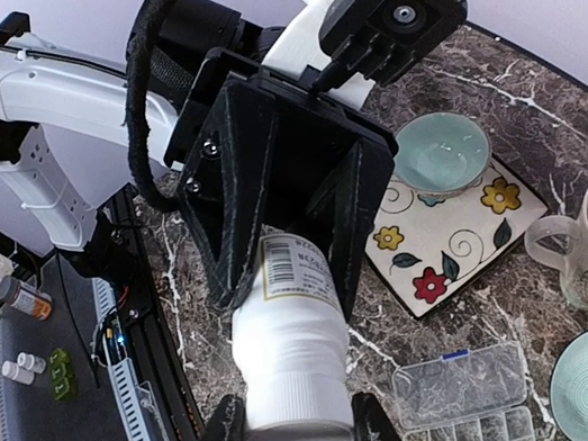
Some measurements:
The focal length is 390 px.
Question: The spot at pixel (151, 331) and the spot at pixel (311, 158): which of them is farther from the lens?
Answer: The spot at pixel (151, 331).

Question: The spot at pixel (299, 163) and the spot at pixel (32, 60): which of them is farther from the lens?
Answer: The spot at pixel (32, 60).

Question: The spot at pixel (449, 163) and the spot at pixel (560, 399): which of them is farther from the lens?
Answer: The spot at pixel (449, 163).

Question: In the actual world, the spot at pixel (338, 374) is how far from the spot at pixel (299, 163)? (in cm)
Answer: 9.9 centimetres.

Question: How far from the camera would you say the spot at pixel (338, 374) is? (in cm)
Answer: 8.8 centimetres.

Question: What distance is there between the spot at pixel (32, 60) and the spot at pixel (449, 163)? (in cm)
Answer: 44.4 centimetres.

Question: What's the 3D distance the spot at pixel (151, 331) to the spot at pixel (560, 399)? (in cm)
Answer: 51.8 centimetres.

